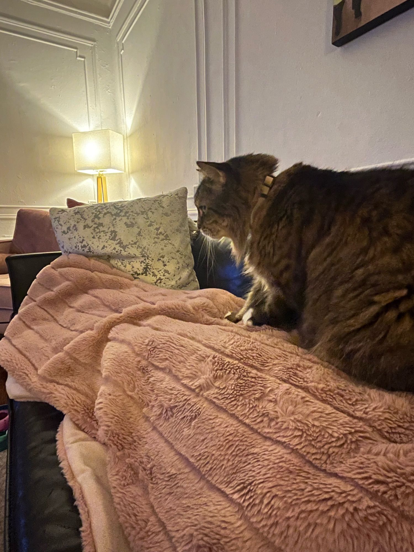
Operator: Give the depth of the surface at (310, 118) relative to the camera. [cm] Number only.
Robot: 108.1
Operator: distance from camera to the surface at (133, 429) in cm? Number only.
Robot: 56.0
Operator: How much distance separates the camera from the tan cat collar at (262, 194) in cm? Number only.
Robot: 80.6
